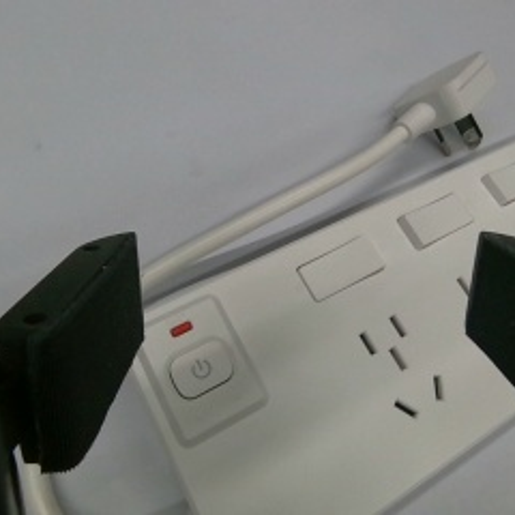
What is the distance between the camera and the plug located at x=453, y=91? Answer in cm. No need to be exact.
19 cm
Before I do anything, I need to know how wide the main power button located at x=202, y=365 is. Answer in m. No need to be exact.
0.02 m
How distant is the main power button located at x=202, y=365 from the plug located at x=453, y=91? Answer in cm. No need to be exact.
15 cm
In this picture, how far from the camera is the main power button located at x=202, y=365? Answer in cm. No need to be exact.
14 cm
